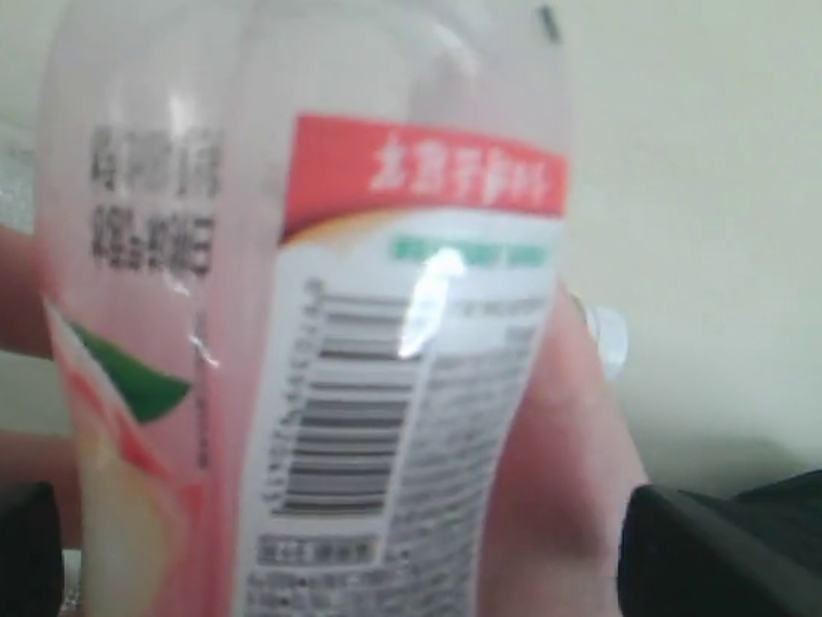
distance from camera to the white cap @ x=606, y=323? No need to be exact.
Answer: ~243 mm
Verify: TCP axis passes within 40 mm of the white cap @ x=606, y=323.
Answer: no
